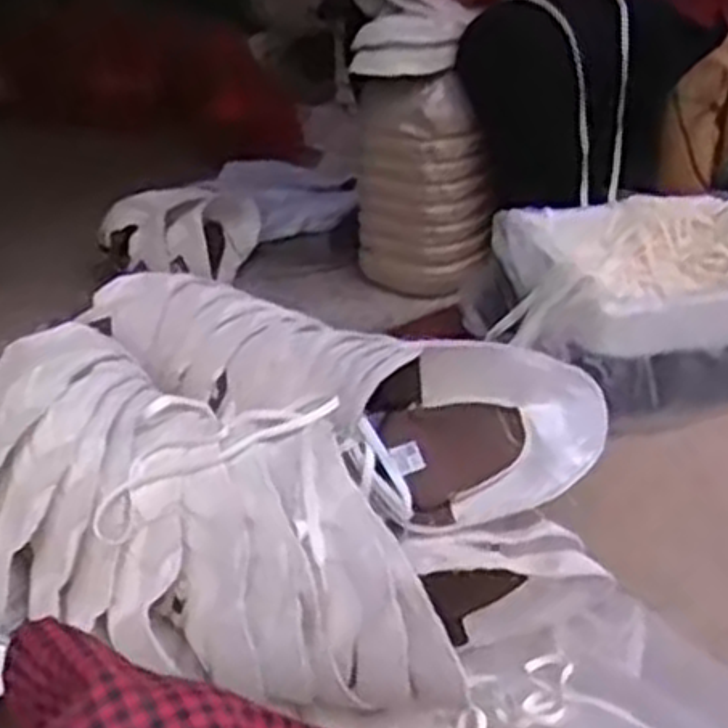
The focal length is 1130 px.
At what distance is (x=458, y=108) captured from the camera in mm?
1482

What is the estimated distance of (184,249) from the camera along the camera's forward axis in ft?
5.100

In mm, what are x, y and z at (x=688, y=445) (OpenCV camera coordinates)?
(357, 90, 1240)

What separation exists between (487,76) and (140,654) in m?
0.956

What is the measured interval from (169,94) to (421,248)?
82.8 cm

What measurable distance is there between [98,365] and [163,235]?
2.336ft

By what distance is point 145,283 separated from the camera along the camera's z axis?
3.306ft

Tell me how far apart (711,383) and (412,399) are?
51.5cm

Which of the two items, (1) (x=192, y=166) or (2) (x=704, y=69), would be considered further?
(1) (x=192, y=166)

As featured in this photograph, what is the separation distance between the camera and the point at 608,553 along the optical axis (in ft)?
4.042

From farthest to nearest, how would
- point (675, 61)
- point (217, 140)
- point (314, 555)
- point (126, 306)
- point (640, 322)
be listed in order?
point (217, 140), point (675, 61), point (640, 322), point (126, 306), point (314, 555)

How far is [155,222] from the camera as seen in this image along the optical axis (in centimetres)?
157.6

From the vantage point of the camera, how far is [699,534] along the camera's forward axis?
3.980ft

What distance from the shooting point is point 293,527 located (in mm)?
797

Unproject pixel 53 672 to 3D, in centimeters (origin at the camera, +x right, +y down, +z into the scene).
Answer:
(-12.8, 12.7, 47.0)

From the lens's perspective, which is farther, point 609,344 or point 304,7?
point 304,7

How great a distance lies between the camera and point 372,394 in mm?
926

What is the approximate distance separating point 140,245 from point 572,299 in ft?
2.106

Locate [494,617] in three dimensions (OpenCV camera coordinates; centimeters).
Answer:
(12.0, 23.4, 104.5)

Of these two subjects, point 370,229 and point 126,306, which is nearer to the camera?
point 126,306

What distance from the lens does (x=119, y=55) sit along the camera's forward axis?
2209 millimetres

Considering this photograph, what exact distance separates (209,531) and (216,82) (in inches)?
56.65

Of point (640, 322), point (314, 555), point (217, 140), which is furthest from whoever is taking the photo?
point (217, 140)
